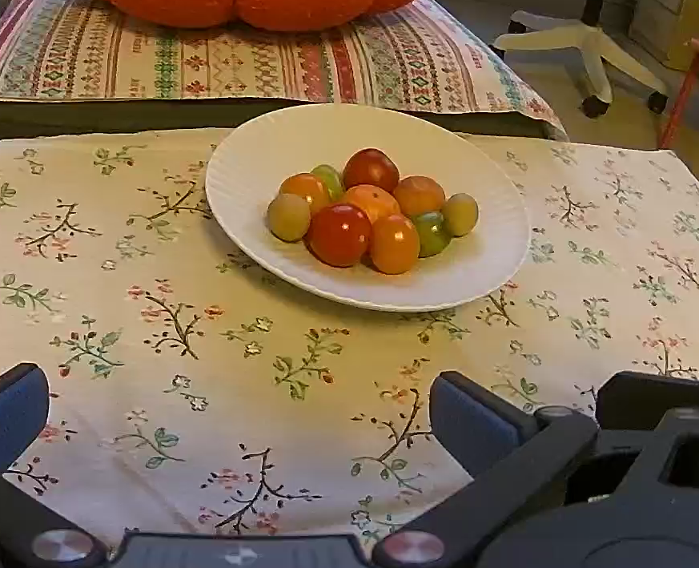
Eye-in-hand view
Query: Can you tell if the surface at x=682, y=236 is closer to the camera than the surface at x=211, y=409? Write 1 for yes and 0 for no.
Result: 0
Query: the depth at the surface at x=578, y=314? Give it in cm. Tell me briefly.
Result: I'd say 39cm.
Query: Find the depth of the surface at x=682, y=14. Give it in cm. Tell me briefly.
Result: Somewhere near 167cm.
